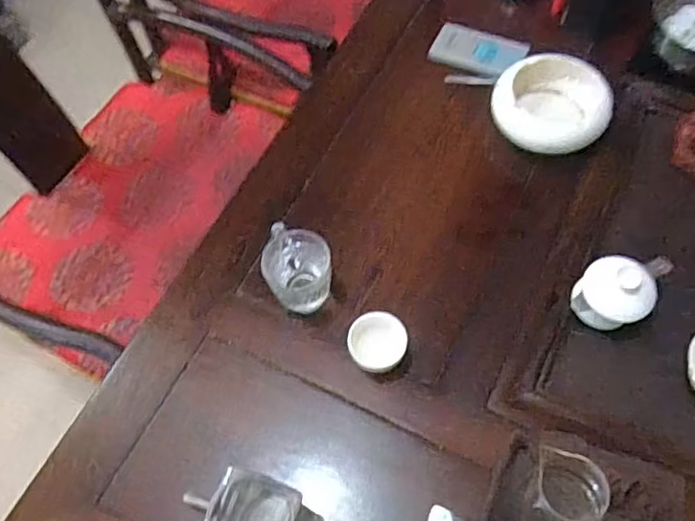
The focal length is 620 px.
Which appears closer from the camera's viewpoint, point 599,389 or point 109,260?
point 599,389

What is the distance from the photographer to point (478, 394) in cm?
68.9

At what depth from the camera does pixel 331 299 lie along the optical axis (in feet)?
2.45

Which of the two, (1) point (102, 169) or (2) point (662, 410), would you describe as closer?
(2) point (662, 410)

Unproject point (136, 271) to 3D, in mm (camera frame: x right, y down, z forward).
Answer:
(-370, 19, 1094)

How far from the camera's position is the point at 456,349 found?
0.71 metres

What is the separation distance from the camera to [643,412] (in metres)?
0.65

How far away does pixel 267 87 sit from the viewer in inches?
47.94

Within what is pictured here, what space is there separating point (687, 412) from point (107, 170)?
3.283 ft

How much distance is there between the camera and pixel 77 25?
198.3cm

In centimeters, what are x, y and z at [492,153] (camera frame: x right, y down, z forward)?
(19.4, -14.3, 83.0)

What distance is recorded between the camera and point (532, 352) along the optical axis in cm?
70.7

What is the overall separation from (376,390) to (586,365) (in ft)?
0.77

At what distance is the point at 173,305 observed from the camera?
2.492 feet

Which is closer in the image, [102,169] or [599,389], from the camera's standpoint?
[599,389]

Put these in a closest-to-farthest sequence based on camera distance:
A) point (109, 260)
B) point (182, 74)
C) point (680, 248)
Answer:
point (680, 248) → point (109, 260) → point (182, 74)

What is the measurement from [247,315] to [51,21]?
64.03 inches

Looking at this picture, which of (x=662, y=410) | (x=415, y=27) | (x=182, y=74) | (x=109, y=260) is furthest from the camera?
(x=182, y=74)

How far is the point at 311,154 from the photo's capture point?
844 mm

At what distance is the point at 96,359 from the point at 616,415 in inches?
30.51

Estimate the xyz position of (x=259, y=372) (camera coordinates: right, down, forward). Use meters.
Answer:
(-0.100, 0.127, 0.710)

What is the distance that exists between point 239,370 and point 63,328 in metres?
0.47

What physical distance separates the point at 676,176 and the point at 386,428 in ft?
1.62
